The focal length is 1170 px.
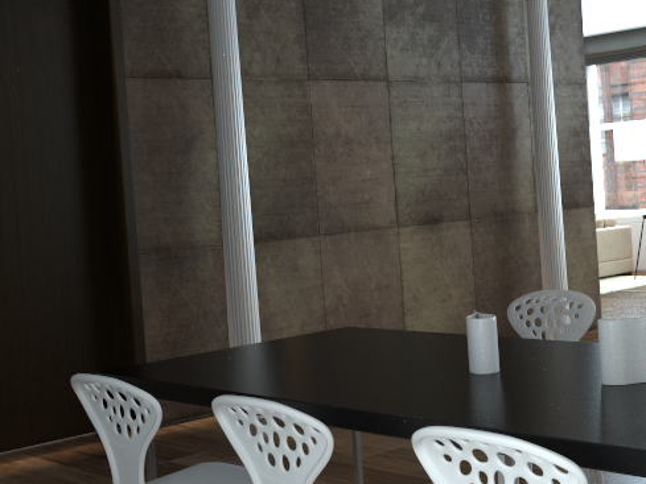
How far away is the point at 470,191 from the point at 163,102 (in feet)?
8.89

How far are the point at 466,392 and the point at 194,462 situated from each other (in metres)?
2.88

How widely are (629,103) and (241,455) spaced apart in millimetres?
12619

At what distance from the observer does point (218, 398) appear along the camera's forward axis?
289 centimetres

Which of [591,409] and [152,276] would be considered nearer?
[591,409]

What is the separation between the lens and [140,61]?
21.8 feet

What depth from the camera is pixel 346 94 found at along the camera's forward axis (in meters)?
7.72

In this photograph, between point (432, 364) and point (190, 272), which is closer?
point (432, 364)

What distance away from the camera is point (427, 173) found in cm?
823

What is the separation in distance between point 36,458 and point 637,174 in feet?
33.7

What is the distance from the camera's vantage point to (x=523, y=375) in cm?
342

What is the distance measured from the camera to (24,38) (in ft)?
21.1

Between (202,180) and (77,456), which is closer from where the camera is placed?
(77,456)

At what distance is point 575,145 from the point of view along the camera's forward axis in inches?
369

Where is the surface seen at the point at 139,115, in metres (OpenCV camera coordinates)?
(-1.04, -0.72, 6.65)

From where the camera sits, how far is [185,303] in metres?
6.85

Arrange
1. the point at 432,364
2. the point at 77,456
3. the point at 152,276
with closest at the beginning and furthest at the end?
the point at 432,364, the point at 77,456, the point at 152,276

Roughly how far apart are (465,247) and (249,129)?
2.11 m

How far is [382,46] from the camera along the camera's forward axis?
7.94m

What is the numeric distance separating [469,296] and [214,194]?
2376 millimetres

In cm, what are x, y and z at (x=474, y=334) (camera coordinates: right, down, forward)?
(45, 27, 349)

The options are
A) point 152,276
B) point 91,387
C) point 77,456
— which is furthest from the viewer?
point 152,276

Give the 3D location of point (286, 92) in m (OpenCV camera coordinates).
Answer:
(-0.23, -0.94, 7.37)
